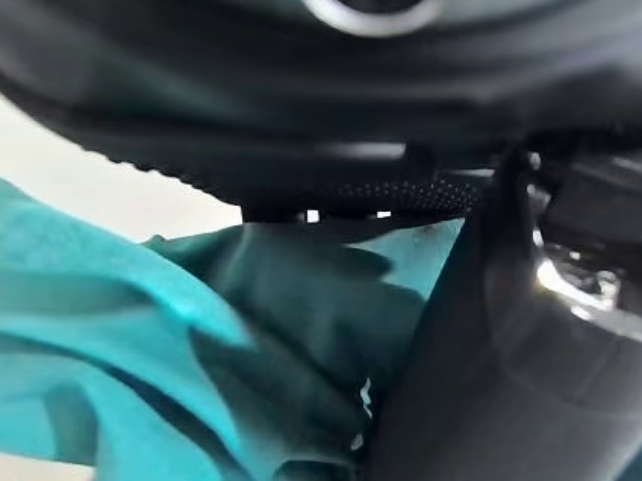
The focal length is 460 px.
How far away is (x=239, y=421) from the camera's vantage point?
0.272 ft

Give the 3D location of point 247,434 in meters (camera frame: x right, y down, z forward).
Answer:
(-0.013, 0.036, 0.083)

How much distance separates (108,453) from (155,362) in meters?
0.019

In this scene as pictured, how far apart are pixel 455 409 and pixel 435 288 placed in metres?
0.020

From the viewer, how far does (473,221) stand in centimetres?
6.5

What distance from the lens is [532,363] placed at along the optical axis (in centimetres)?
5.3

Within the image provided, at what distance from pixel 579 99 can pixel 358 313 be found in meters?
0.052

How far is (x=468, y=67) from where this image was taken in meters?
0.049

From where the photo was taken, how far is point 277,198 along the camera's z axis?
0.082 meters

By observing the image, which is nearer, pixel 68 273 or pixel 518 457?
pixel 518 457

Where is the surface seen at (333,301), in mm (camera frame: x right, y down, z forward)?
(3, 12, 88)

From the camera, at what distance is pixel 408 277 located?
0.287ft

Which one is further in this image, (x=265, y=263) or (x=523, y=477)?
(x=265, y=263)

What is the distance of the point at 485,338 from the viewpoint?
0.057m

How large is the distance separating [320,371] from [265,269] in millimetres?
23

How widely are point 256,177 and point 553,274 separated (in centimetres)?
4.6

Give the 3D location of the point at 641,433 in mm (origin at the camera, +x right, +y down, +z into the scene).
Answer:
(42, 25, 53)

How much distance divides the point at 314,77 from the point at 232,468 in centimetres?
7.0

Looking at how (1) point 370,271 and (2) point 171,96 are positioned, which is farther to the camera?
(1) point 370,271

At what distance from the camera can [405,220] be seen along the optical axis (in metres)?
0.091

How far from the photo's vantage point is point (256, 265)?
9.4 cm
